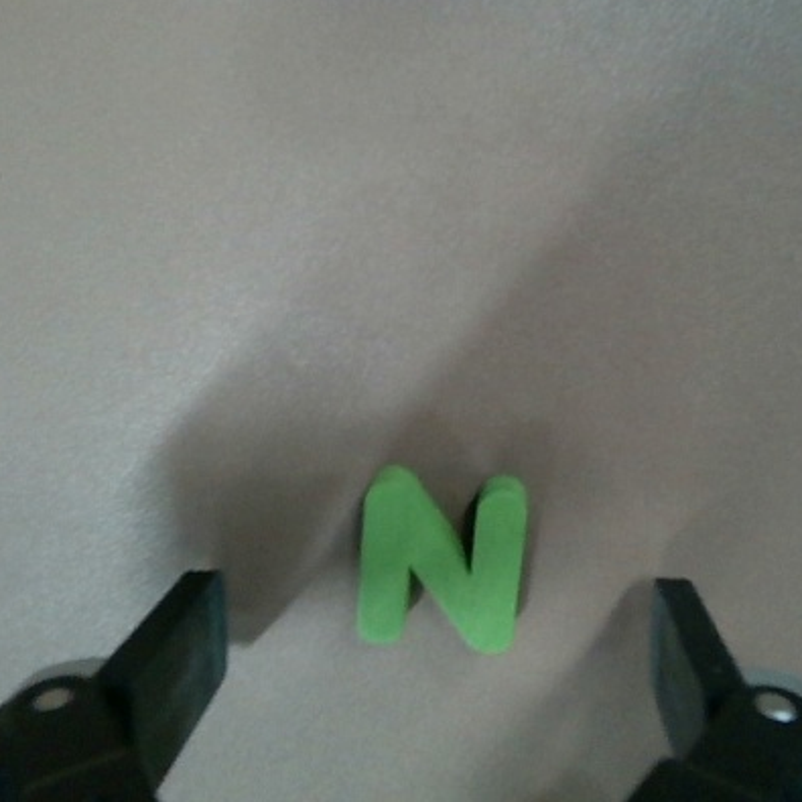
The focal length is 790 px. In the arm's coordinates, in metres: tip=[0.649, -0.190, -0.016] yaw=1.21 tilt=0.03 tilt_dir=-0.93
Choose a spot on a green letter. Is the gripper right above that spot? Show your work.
Green letter: pixel (411, 539)
Where the gripper would land: (438, 620)
Offset right in the picture ~ -0.003 m
Offset up in the picture ~ 0.025 m
Picture right, in the arm's axes = (cos(yaw), sin(yaw)) = (cos(1.21), sin(1.21)) = (0.353, 0.936)
Picture up, in the arm's axes = (-sin(yaw), cos(yaw)) = (-0.936, 0.353)
Move = offset right * picture right + offset up * picture up = -0.003 * (0.353, 0.936) + 0.025 * (-0.936, 0.353) = (-0.024, 0.006) m
New position = tip + move = (0.649, -0.190) + (-0.024, 0.006) = (0.625, -0.184) m
Length of the move = sqrt((-0.024)**2 + 0.006**2) = 0.025 m
Lined up (within 0.02 m)? 0.025 >= 0.02, so no
